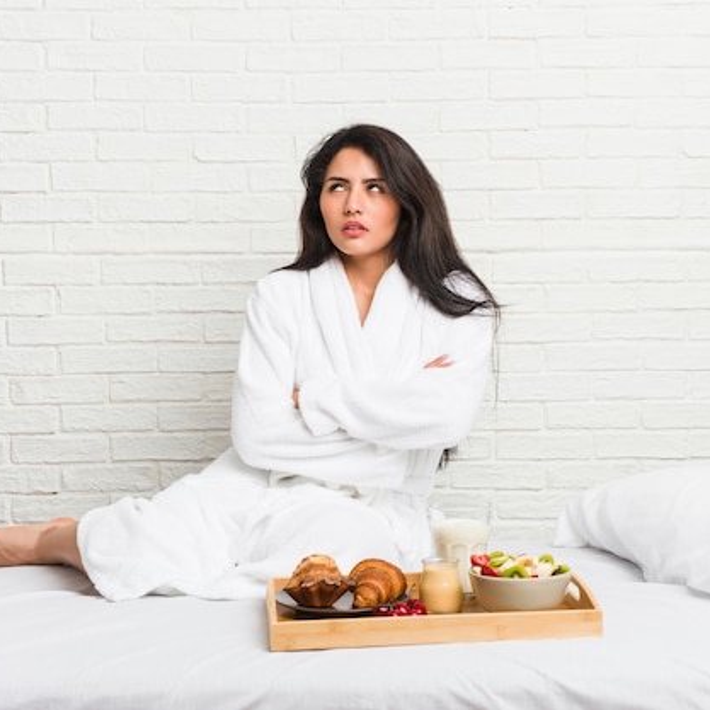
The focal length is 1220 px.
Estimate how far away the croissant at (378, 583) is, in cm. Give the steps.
Opposite edges: (350, 583), (407, 583)
Physical size ≈ 9.8 cm
Size in the image = 407 − 350 = 57 px
Depth = focal length × physical size / size in the image = 1220 × 9.8 / 57 = 209.8 cm
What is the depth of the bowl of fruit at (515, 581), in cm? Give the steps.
Opposite edges: (469, 578), (572, 578)
Physical size ≈ 17.2 cm
Size in the image = 572 − 469 = 103 px
Depth = focal length × physical size / size in the image = 1220 × 17.2 / 103 = 203.7 cm
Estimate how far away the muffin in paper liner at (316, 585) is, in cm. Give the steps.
Opposite edges: (296, 603), (336, 563)
Physical size ≈ 9.5 cm
Size in the image = √((336 − 296)² + (603 − 563)²) = 57 px
Depth = focal length × physical size / size in the image = 1220 × 9.5 / 57 = 203.3 cm
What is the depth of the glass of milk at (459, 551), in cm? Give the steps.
Opposite edges: (465, 517), (465, 593)
Physical size ≈ 14.1 cm
Size in the image = 593 − 517 = 76 px
Depth = focal length × physical size / size in the image = 1220 × 14.1 / 76 = 226.3 cm
